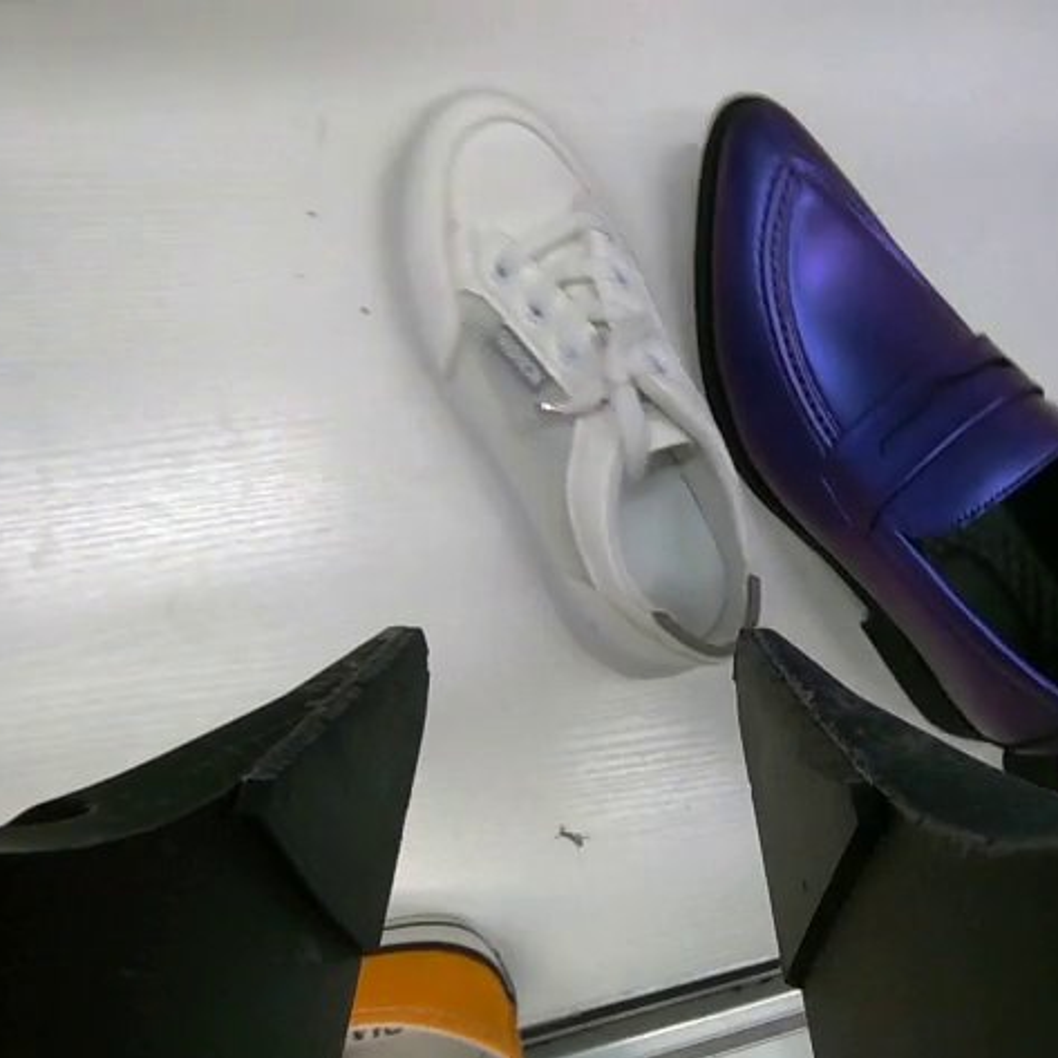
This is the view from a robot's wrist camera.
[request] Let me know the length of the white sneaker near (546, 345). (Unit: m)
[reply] It's 0.227m long.
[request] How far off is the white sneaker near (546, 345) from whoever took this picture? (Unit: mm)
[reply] About 306mm from the camera.
